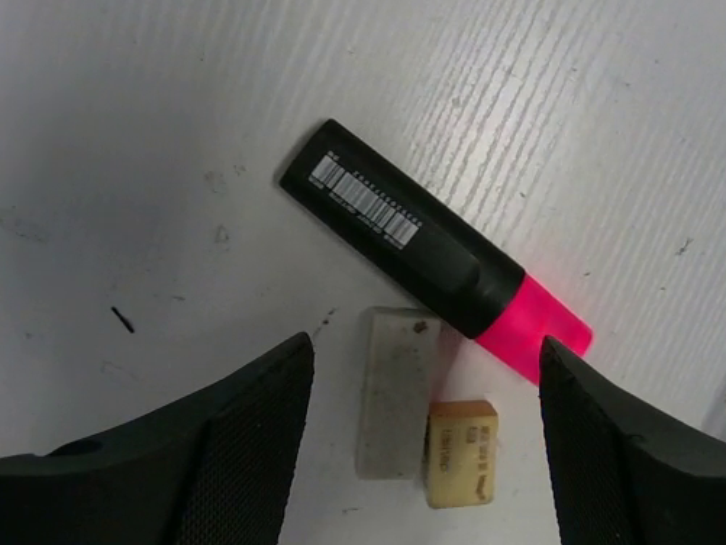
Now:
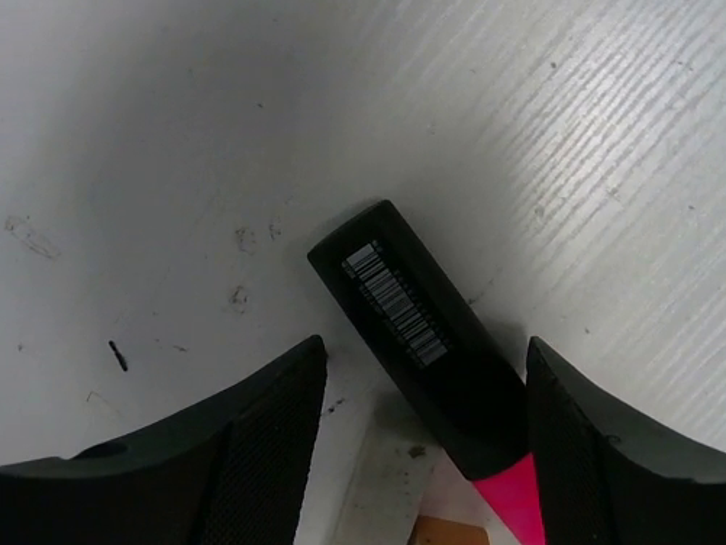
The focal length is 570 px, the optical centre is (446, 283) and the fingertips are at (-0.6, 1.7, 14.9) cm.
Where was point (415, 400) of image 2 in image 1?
[402, 278]
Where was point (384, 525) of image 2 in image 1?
[404, 405]
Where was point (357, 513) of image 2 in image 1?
[378, 400]
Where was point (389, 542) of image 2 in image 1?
[411, 421]
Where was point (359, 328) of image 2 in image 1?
[338, 231]
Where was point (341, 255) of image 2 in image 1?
[306, 172]
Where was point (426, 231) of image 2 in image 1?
[371, 140]
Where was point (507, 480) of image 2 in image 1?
[506, 322]
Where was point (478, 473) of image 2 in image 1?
[477, 329]
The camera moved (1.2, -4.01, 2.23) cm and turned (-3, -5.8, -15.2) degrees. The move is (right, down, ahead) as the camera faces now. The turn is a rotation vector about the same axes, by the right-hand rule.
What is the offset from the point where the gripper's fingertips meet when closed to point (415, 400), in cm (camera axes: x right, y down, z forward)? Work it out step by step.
Match in image 1: (402, 278)
Lens distortion: small
With the camera's turn undone = (402, 278) rotated by (3, 5.8, 15.2) degrees = (466, 245)
Parallax in y = 245 − 400 = -155 px
Pixels from centre = 245 − 283 = -38 px
Depth = (focal length × move down − pixels from centre × move ahead) / parallax = (570 × (-4.01) − (-38) × 2.23) / (-155) = (-2285.7 − (-84.74)) / (-155) = -2200.96 / (-155) = 14.2 cm
Right of the camera = (x − centre x) × depth / focal length = (415 − 446) × 14.2 / 570 = -0.8 cm
Down from the camera = (y − centre y) × depth / focal length = (400 − 283) × 14.2 / 570 = 2.9 cm
From the fingertips = (right, down, depth) − fingertips = (-0.8, 2.9, 14.2) − (-0.6, 1.7, 14.9) = (-0.2, 1.2, -0.7) cm
Is that point where the fingertips would close? yes
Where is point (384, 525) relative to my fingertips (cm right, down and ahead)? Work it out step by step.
Match in image 1: (404, 405)
Lens distortion: small
With the camera's turn undone = (404, 405) rotated by (3, 5.8, 15.2) degrees = (435, 366)
Parallax in y = 366 − 525 = -159 px
Pixels from centre = 366 − 283 = 83 px
Depth = (focal length × move down − pixels from centre × move ahead) / parallax = (570 × (-4.01) − 83 × 2.23) / (-159) = (-2285.7 − 185.09) / (-159) = -2470.79 / (-159) = 15.5 cm
Right of the camera = (x − centre x) × depth / focal length = (384 − 446) × 15.5 / 570 = -1.7 cm
Down from the camera = (y − centre y) × depth / focal length = (525 − 283) × 15.5 / 570 = 6.6 cm
From the fingertips = (right, down, depth) − fingertips = (-1.7, 6.6, 15.5) − (-0.6, 1.7, 14.9) = (-1.1, 4.9, 0.6) cm
Is that point where the fingertips would close? no
